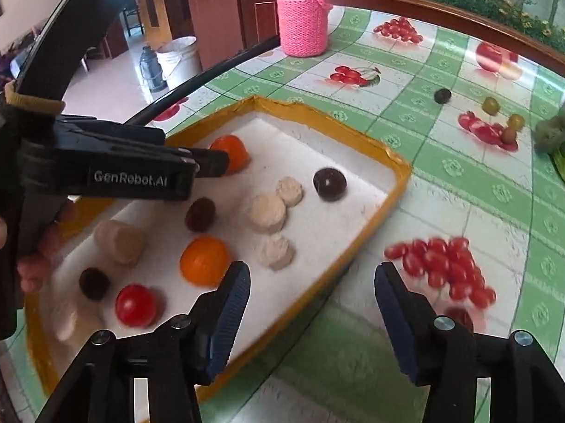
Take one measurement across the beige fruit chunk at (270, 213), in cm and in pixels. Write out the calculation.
Real size ≈ 2.8 cm
Edges: (249, 211), (285, 215)
Size in pixels = √((285 - 249)² + (215 - 211)²) = 36 px
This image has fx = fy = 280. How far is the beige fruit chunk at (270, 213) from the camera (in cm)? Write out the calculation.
Depth = focal length · real size / size in pixels = 280 · 2.8 / 36 = 21.8 cm
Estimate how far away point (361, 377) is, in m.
0.145
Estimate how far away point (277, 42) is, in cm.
45.7
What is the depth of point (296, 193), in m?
0.223
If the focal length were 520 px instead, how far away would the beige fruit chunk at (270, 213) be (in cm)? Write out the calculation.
Depth = focal length · real size / size in pixels = 520 · 2.8 / 36 = 40.4 cm
